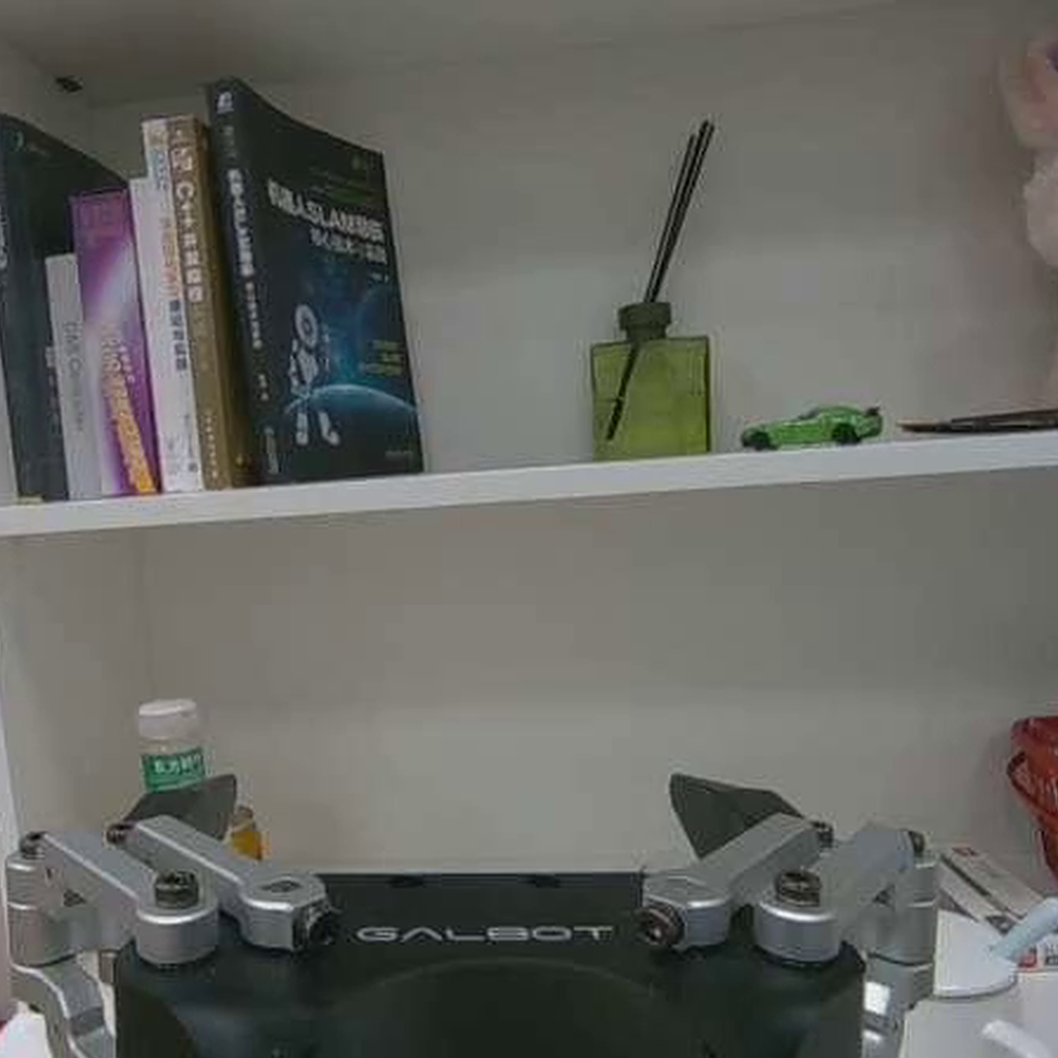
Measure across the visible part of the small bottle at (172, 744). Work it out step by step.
True size ~ 3.8 cm
Endpoints: (142, 747), (201, 742)
Apparent size = sqrt((201 - 142)**2 + (747 - 742)**2) = 59 px
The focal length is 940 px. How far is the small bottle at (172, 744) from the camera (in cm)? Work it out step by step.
Depth = focal length * true size / apparent size = 940 * 3.8 / 59 = 60.5 cm
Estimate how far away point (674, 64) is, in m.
0.710
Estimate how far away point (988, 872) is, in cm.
68.1
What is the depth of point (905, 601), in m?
0.740
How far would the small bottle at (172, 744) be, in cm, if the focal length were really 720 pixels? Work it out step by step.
Depth = focal length * true size / apparent size = 720 * 3.8 / 59 = 46.4 cm
